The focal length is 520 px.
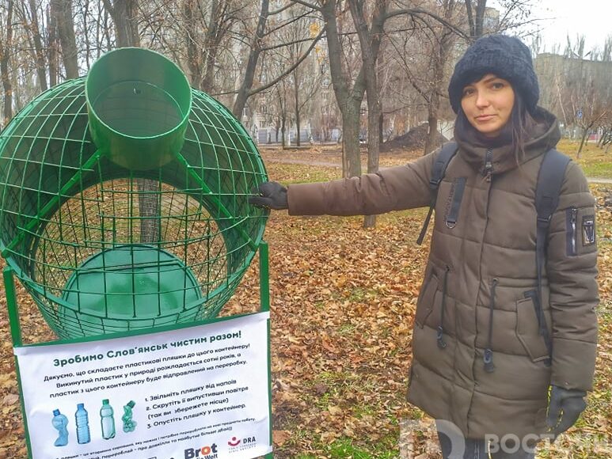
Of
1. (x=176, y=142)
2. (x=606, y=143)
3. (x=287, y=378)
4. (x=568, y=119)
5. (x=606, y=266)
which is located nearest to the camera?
(x=176, y=142)

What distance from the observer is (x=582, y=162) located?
21.3 m

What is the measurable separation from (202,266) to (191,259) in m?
0.49

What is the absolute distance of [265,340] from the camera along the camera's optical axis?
1.88 meters

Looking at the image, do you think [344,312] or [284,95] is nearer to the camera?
[344,312]

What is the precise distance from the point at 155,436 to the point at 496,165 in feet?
4.87

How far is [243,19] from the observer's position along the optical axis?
896 cm

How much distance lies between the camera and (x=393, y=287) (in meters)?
5.63

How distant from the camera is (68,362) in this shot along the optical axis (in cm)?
159

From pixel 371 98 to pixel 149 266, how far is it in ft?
23.4

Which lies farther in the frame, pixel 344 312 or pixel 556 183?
pixel 344 312

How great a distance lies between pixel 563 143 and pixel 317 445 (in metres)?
38.4

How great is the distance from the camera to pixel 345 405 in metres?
3.39

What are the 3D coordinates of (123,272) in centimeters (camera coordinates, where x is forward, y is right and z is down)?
(179, -63, 15)

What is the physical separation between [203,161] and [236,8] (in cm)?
810

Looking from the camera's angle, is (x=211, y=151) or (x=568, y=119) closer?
(x=211, y=151)

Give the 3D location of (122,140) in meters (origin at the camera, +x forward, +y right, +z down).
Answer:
(1.40, -0.50, -0.24)

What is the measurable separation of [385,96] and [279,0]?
11.9m

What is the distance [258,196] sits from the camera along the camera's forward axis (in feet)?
6.03

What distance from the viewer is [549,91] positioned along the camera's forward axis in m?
48.4

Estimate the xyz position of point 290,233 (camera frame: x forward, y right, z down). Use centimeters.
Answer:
(818, -24, 7)

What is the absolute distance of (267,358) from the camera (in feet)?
6.29

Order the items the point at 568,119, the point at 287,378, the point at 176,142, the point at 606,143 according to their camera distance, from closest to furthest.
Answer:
the point at 176,142 → the point at 287,378 → the point at 606,143 → the point at 568,119
